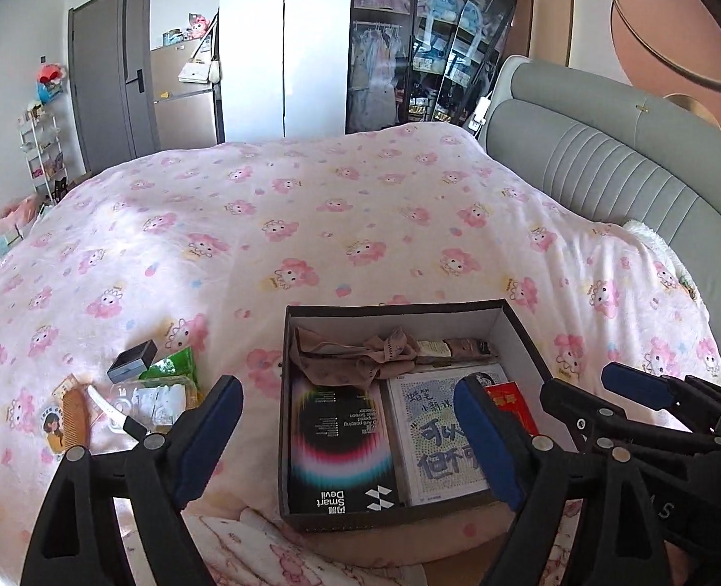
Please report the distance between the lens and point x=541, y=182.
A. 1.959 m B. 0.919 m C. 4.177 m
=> B
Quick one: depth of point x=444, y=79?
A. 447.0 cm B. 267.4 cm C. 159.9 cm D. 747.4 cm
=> C
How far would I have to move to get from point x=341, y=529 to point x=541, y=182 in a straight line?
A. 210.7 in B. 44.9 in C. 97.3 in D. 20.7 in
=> B
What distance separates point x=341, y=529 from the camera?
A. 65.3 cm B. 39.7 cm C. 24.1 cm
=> C
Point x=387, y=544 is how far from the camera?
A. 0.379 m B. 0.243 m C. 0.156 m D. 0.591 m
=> B
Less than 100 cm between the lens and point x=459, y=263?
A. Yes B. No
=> A
